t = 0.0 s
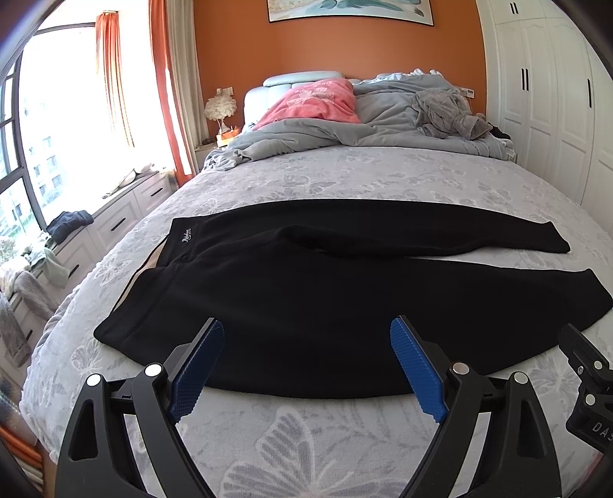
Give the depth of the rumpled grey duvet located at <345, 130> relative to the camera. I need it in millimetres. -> 987
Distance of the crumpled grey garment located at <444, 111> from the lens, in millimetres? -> 968
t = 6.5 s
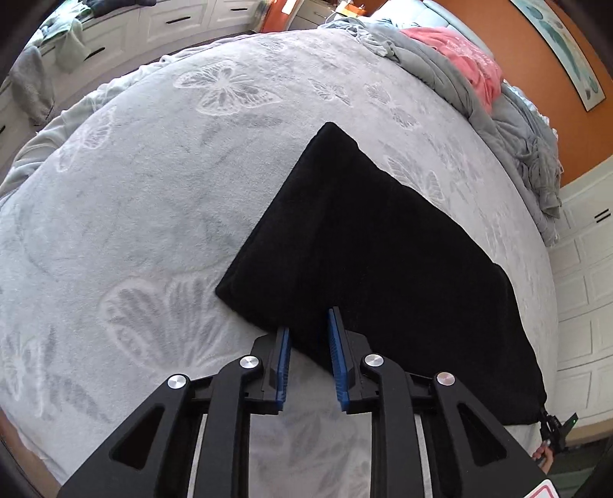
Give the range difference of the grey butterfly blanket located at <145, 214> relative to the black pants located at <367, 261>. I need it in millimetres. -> -41
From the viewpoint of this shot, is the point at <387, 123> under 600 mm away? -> yes
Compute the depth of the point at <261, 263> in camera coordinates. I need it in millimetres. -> 134
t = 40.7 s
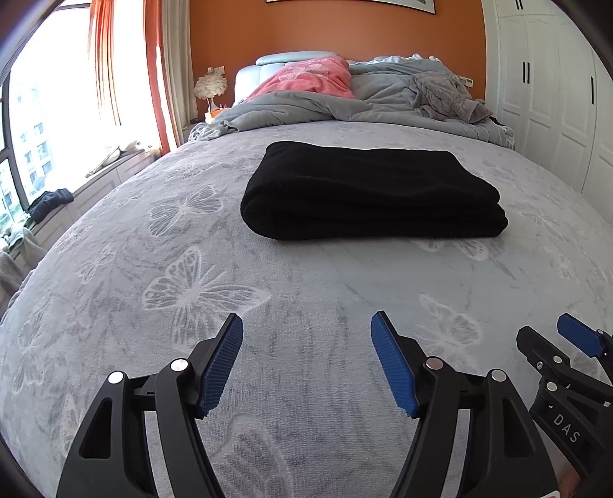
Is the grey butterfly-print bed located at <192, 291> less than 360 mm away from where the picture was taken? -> yes
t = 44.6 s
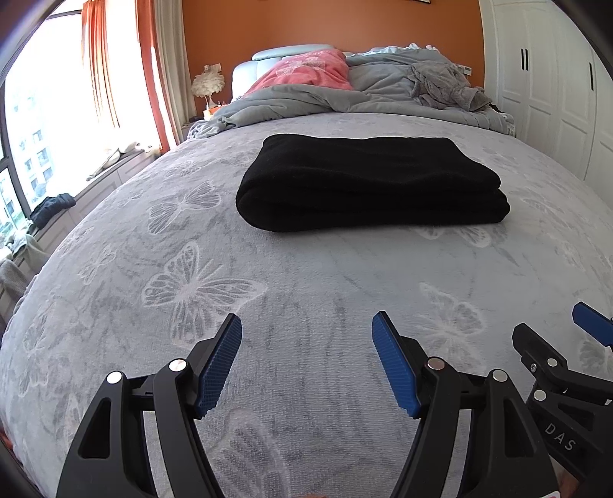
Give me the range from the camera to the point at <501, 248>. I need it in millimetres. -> 186
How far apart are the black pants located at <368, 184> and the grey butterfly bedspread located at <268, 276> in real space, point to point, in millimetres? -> 115
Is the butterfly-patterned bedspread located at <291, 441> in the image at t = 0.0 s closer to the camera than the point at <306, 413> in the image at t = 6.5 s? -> no
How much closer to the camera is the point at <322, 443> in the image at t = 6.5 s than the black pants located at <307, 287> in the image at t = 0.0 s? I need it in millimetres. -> 157
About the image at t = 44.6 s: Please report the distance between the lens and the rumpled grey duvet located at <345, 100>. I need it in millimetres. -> 870
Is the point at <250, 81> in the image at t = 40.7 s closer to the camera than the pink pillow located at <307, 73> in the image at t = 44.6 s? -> no
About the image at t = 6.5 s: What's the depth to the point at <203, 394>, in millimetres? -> 63
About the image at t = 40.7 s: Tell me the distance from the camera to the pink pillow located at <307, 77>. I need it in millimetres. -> 951
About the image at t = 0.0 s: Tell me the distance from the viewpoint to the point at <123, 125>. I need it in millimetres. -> 1413
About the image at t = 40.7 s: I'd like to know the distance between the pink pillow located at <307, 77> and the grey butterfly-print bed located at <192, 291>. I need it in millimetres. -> 1218
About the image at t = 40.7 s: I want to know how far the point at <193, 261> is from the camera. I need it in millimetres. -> 209
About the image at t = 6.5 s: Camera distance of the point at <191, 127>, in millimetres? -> 159
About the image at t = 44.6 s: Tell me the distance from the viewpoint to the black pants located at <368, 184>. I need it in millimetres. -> 196
